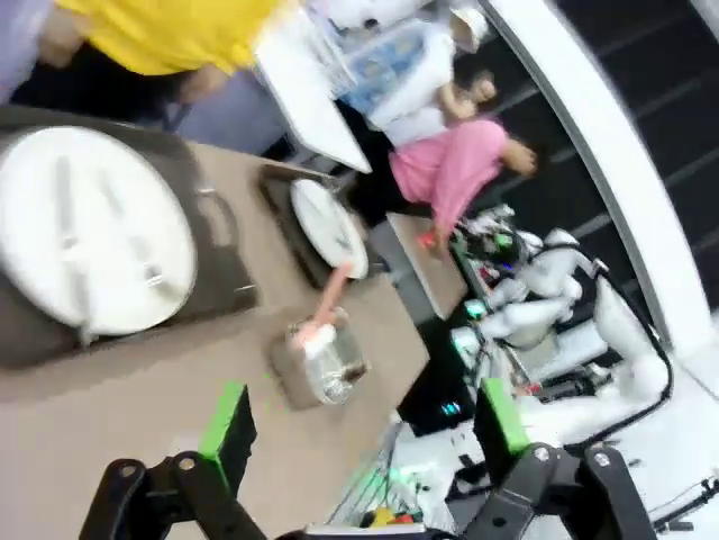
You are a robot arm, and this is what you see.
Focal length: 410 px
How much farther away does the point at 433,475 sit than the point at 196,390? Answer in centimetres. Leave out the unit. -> 52.3
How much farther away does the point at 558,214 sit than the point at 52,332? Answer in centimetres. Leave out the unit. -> 385.4
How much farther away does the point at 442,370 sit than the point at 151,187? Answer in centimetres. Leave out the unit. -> 161.6
